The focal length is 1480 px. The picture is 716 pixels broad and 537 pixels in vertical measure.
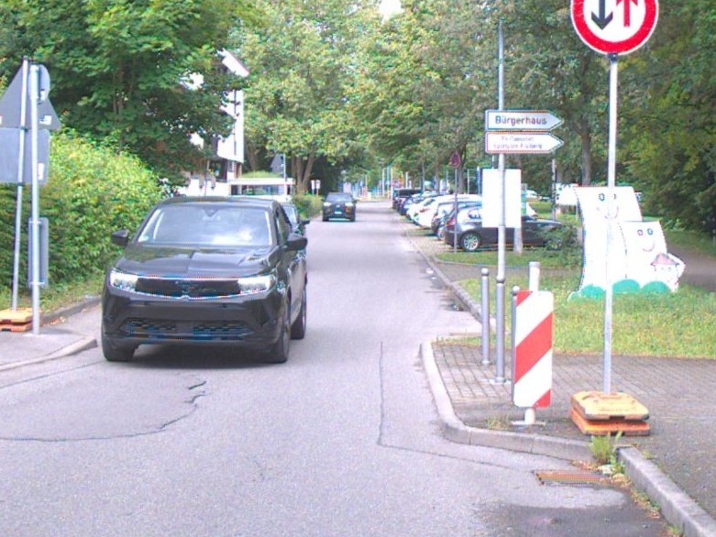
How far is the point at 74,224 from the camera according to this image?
23.0 meters

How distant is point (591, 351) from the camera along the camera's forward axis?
1625 cm

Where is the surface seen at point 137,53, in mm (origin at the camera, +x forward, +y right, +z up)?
(31212, -4623, 4310)

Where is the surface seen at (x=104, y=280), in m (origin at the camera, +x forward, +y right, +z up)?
(23.75, -4.03, -0.18)

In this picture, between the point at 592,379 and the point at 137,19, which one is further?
the point at 137,19

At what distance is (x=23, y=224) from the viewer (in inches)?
671

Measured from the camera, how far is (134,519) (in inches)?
294

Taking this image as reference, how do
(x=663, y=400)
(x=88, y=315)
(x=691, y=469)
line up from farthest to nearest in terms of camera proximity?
(x=88, y=315) > (x=663, y=400) > (x=691, y=469)

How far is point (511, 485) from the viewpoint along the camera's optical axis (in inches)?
334

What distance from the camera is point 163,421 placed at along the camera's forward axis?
10804mm

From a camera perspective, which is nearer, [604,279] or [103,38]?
[604,279]

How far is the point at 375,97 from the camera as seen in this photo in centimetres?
6590

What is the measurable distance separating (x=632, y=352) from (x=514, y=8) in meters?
10.8

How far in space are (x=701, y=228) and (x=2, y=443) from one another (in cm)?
4610

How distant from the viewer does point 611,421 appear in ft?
31.2

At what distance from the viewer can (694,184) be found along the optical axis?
4903 centimetres

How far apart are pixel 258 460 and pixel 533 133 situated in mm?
18107

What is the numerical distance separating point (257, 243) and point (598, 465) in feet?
21.6

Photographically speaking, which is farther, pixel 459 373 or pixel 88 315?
pixel 88 315

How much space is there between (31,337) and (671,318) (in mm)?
8339

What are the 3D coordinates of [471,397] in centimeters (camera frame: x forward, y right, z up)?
(1209, 93, -100)

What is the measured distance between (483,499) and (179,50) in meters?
25.0

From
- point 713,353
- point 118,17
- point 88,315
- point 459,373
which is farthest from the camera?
point 118,17
